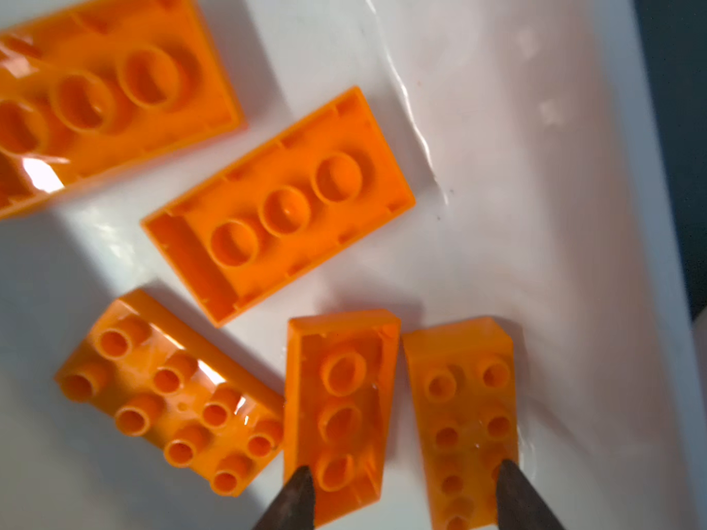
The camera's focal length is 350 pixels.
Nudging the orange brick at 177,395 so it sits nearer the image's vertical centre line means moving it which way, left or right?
Right.
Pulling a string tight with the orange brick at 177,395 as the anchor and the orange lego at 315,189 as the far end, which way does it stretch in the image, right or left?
Right.
